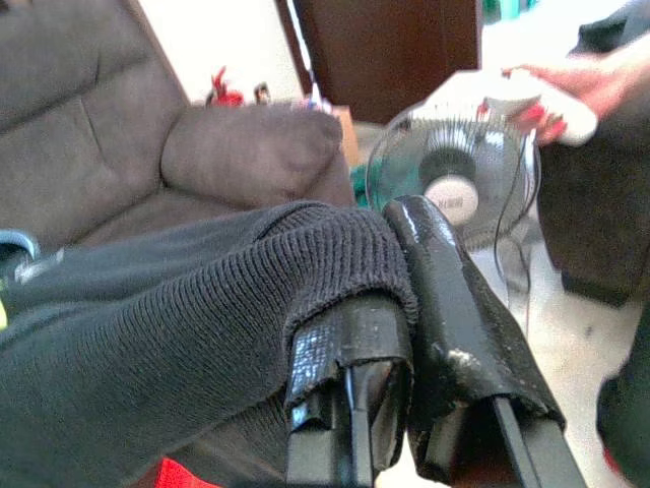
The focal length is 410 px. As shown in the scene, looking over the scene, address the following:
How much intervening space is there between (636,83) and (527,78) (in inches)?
4.52

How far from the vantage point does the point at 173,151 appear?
1100mm

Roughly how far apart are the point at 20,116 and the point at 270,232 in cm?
116.4

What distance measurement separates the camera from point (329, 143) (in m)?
0.895

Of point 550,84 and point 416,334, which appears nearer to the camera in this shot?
point 416,334

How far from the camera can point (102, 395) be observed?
0.099m

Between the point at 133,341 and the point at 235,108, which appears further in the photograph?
the point at 235,108

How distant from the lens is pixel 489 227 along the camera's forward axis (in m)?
0.822

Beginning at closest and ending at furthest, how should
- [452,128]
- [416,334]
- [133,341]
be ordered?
[416,334]
[133,341]
[452,128]

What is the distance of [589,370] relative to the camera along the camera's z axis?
88.8cm

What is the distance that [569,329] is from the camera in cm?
97.0

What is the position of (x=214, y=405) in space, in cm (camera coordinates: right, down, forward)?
(-2.4, 3.6, 9.0)

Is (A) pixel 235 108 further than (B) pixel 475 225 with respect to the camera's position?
Yes

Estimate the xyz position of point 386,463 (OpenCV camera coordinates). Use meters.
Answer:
(0.010, 0.034, 0.063)

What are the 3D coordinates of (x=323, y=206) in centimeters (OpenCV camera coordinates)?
(0.0, -0.7, 8.7)

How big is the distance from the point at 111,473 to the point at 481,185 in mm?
788

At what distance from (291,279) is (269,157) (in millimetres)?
827

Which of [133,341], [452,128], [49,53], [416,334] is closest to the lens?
[416,334]

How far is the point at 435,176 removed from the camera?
32.09 inches

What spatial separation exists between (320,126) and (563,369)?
2.492 feet

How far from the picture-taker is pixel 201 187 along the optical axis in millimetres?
1011

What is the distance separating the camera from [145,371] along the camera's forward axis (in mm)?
92

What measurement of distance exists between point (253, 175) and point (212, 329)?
82.2 cm
